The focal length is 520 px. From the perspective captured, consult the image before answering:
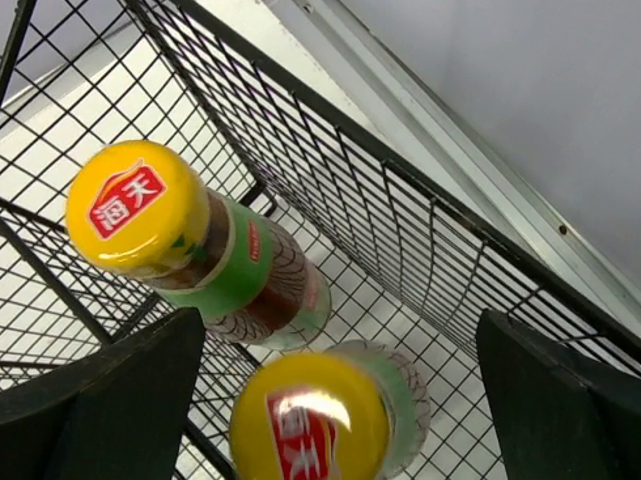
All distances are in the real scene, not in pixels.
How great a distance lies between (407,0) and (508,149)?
0.122m

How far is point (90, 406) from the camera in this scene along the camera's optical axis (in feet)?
0.287

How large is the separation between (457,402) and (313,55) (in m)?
0.273

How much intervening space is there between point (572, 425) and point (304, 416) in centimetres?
4.8

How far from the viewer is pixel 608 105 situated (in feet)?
0.823

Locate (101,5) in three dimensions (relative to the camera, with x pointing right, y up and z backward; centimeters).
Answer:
(-17.7, 18.9, -42.0)

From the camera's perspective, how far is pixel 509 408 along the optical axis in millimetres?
120

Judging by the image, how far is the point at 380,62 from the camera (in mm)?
400

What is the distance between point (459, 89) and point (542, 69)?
0.089m

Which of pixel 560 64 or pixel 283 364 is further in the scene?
pixel 560 64

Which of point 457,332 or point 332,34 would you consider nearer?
point 457,332

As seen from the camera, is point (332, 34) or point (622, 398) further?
point (332, 34)

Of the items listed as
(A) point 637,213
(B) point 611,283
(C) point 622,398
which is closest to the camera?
(C) point 622,398

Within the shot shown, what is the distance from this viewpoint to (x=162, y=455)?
0.121 meters

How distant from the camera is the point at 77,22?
1.375ft

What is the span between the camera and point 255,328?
0.192m

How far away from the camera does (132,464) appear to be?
10.4 cm

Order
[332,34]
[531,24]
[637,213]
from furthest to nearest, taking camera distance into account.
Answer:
[332,34] → [637,213] → [531,24]

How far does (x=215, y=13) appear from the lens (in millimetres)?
413

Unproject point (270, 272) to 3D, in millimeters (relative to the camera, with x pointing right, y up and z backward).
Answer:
(-17, -11, -178)

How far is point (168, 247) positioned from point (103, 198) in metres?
0.020

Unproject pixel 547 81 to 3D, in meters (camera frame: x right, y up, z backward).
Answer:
(0.125, 0.087, -0.280)

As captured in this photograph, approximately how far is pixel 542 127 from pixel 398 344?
0.160 metres
